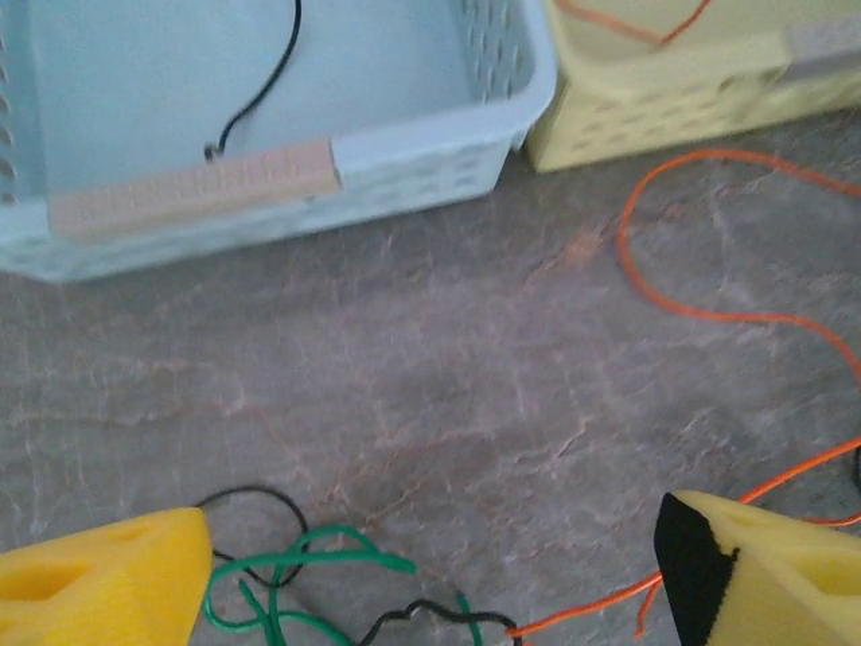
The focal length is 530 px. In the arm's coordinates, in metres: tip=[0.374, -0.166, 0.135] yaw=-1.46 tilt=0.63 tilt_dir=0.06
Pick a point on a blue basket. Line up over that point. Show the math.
Blue basket: at (398, 108)
Spot straight below the gripper: (423, 464)
Error right in the picture ≈ -0.009 m
Error up in the picture ≈ 0.151 m
Picture right, in the arm's axes = (cos(yaw), sin(yaw)) = (cos(-1.46), sin(-1.46)) = (0.111, -0.994)
Picture up, in the arm's axes = (-sin(yaw), cos(yaw)) = (0.994, 0.111)
Move = error right · picture right + error up · picture up = -0.009 · (0.111, -0.994) + 0.151 · (0.994, 0.111) = (0.149, 0.026) m
New position = tip + move = (0.374, -0.166) + (0.149, 0.026) = (0.523, -0.140) m
Distance to move = √(0.149² + 0.026²) = 0.151 m
Lined up to begin with (within 0.02 m)? 0.151 ≥ 0.02, so no
